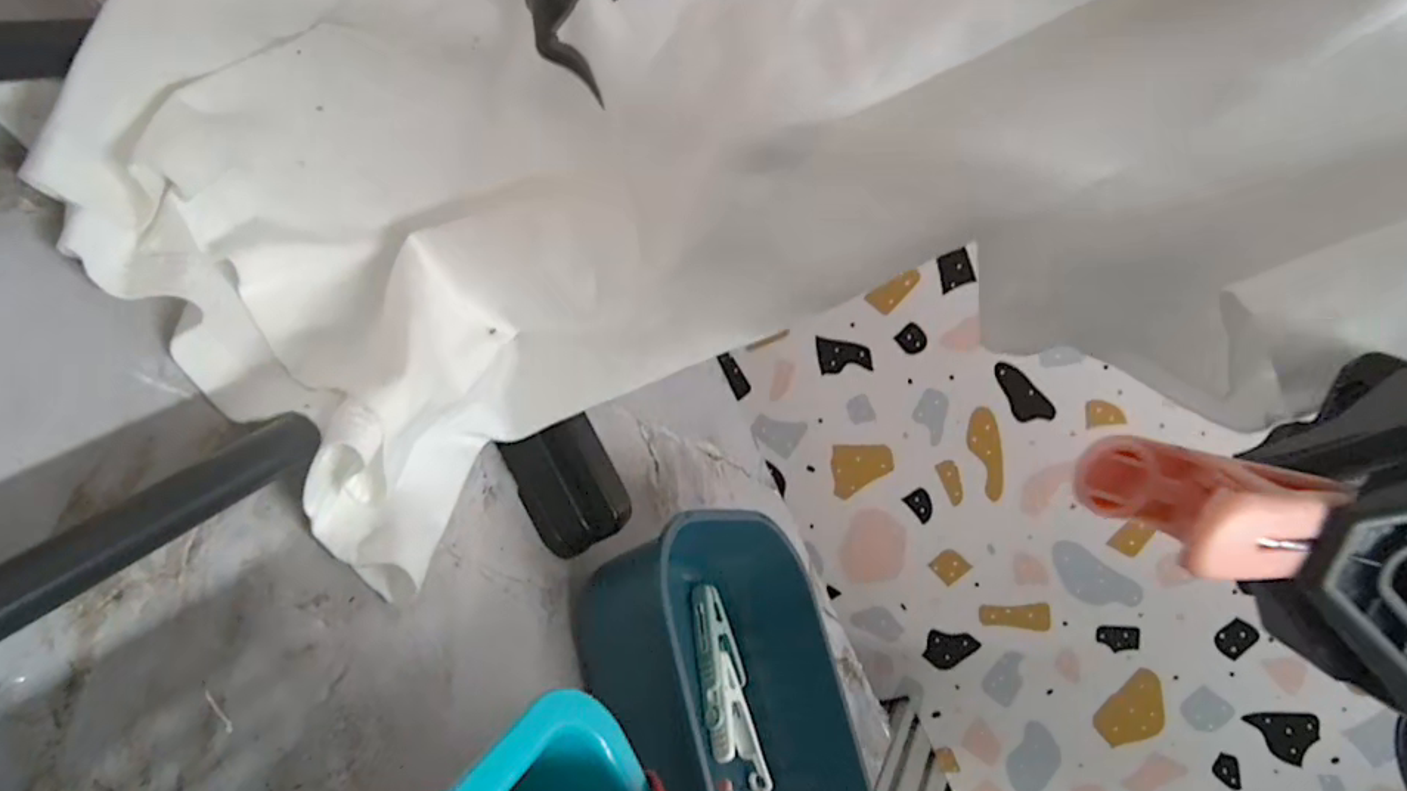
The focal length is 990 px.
- the dark teal plastic tub at <730, 552> or the peach-pink clothespin nearer to camera
- The peach-pink clothespin is nearer the lens.
- In the real world, how long is the peach-pink clothespin? (in cm)
- Around 4 cm, longest side.
- What would you say the width of the peach-pink clothespin is? (in cm)
- About 2 cm.
